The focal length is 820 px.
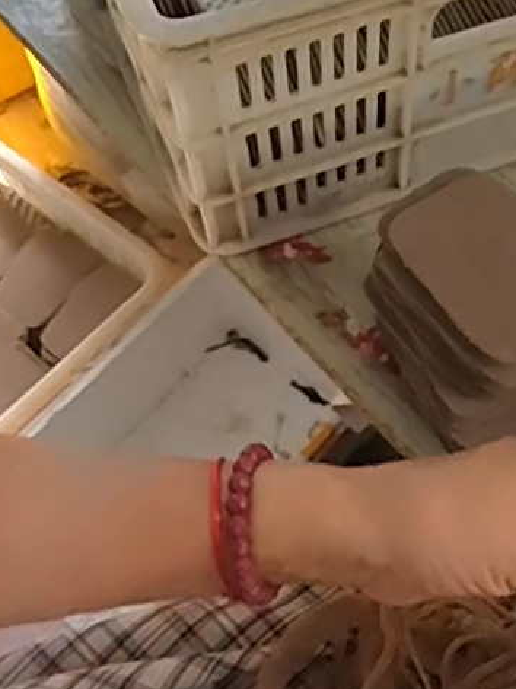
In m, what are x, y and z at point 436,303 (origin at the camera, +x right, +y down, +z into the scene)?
(0.093, -0.021, 0.415)

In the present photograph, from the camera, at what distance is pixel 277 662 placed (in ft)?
1.354

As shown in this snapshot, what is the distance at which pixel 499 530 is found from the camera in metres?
0.281

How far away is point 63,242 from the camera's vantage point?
112.3 centimetres

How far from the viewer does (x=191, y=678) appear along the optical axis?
414 millimetres

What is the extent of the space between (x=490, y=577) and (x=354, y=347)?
24.2 centimetres

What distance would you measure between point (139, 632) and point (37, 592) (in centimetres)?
15.3

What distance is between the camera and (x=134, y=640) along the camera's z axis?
45.2 centimetres

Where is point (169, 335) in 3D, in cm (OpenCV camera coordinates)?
(-10.0, -1.2, 100.7)

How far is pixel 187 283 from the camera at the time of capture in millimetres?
980

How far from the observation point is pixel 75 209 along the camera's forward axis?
1.092 meters

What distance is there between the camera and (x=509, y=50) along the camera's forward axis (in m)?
0.491

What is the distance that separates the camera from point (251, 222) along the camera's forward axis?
0.538m

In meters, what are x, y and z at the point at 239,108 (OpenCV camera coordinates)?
(-0.009, -0.130, 0.450)
